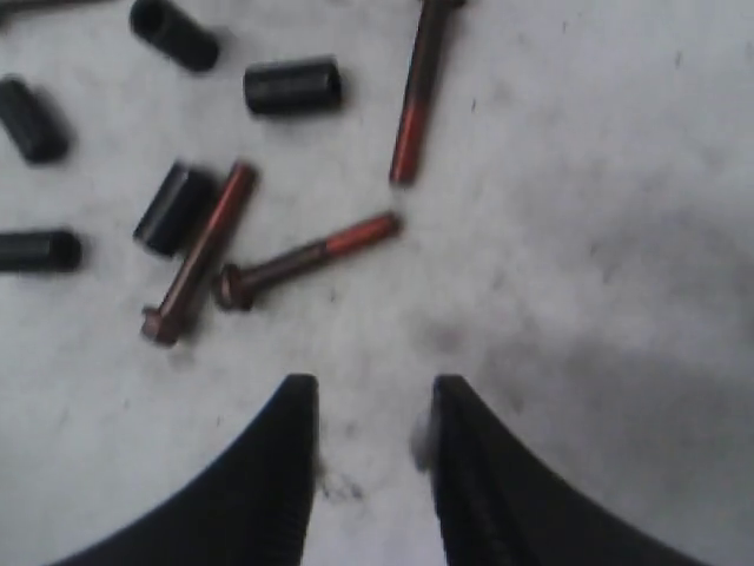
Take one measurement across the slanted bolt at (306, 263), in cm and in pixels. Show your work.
Real size: about 7.1 cm
Edge pixels: (213, 295), (396, 233)
Size in the image = sqrt((396 - 213)^2 + (295 - 233)^2) = 193 px
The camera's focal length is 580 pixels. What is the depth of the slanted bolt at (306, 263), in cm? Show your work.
Distance = focal length * real size / size in the image = 580 * 7.1 / 193 = 21.3 cm
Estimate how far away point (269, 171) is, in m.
0.224
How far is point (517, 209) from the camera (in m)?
0.202
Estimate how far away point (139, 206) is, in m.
0.236
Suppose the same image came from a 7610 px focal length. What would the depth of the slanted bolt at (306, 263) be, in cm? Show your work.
Distance = focal length * real size / size in the image = 7610 * 7.1 / 193 = 280.0 cm
